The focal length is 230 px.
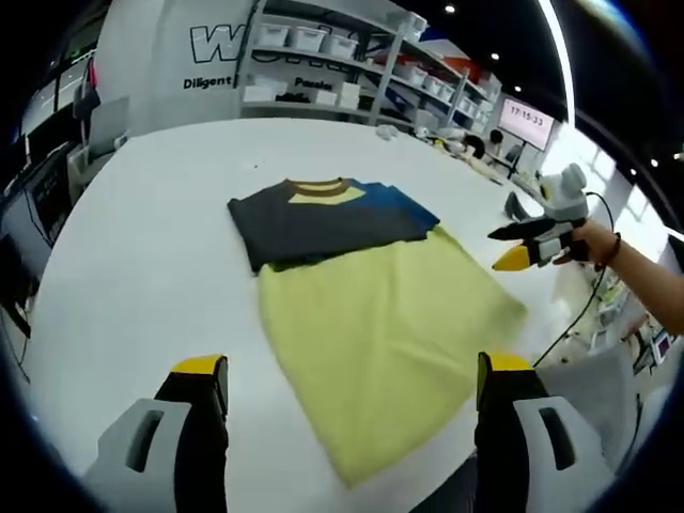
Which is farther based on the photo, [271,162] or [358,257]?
[271,162]

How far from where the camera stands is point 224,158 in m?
0.446

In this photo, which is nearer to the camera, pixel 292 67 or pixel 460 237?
pixel 460 237

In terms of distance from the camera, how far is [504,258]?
0.223m

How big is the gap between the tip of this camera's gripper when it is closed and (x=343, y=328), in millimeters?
97

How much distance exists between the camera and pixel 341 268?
280mm

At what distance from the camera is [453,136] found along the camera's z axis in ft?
5.869

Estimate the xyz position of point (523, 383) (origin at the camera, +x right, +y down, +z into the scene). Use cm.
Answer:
(8.0, 5.7, 6.7)

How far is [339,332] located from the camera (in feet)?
0.704

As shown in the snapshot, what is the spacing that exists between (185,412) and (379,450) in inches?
6.35

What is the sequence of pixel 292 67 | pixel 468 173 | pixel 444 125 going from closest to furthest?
pixel 468 173
pixel 292 67
pixel 444 125

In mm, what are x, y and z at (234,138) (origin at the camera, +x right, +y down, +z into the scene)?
(-347, -364, 570)

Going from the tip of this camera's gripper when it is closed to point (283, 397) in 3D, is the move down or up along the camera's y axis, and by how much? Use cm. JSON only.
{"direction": "down", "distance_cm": 6.5}

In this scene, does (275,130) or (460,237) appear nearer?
(460,237)

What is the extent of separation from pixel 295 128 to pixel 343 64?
2.092 m

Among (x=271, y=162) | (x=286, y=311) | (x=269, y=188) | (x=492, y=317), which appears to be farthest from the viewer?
(x=271, y=162)

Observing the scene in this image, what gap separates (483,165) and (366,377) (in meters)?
1.782

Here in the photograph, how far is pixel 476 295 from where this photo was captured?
303mm

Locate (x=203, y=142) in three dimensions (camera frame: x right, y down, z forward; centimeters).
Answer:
(-42.5, -33.7, 51.2)

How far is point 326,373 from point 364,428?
0.200ft

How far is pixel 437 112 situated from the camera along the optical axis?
10.896 feet

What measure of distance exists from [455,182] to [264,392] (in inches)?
33.10

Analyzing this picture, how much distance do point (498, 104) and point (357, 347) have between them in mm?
5907

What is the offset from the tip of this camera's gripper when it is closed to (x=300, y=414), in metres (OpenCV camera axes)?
(-0.035, 0.077, 0.025)

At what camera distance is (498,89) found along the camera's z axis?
3.242m

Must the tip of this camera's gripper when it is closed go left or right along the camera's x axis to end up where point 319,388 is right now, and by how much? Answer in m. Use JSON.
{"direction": "left", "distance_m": 0.021}

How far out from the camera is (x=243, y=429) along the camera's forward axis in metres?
0.126
